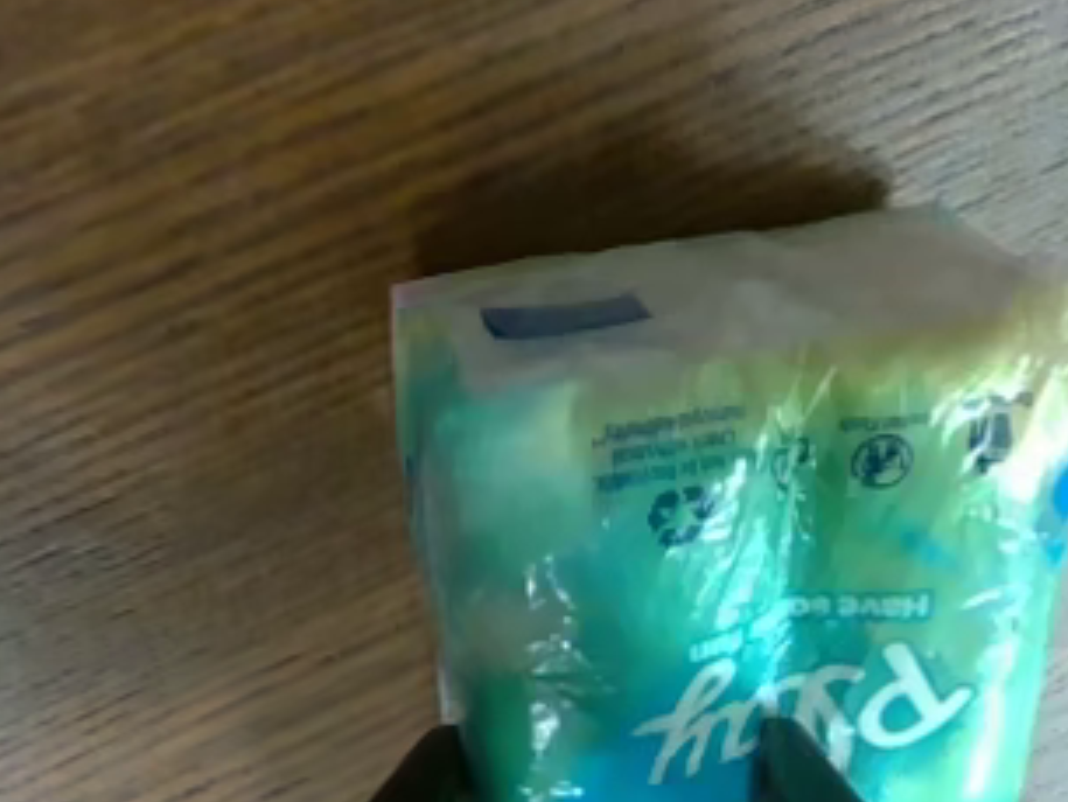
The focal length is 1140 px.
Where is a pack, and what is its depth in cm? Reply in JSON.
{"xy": [726, 499], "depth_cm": 7.9}
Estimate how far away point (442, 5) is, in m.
0.086
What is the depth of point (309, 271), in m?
0.091
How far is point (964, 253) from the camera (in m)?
0.094
